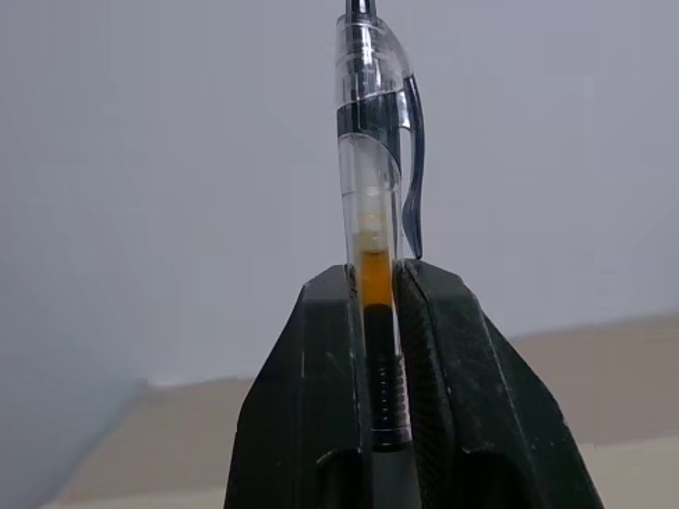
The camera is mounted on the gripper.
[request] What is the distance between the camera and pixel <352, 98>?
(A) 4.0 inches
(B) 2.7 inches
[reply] (A) 4.0 inches
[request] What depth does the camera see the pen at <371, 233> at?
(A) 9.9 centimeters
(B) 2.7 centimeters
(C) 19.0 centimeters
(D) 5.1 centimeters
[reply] (A) 9.9 centimeters
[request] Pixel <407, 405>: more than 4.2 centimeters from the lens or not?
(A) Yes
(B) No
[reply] (A) Yes
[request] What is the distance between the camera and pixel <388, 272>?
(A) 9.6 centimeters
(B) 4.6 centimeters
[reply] (A) 9.6 centimeters
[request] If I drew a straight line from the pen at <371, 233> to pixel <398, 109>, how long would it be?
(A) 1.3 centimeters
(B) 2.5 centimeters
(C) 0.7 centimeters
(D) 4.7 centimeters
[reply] (B) 2.5 centimeters
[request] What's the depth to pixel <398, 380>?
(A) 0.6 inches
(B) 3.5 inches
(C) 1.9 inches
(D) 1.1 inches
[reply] (B) 3.5 inches
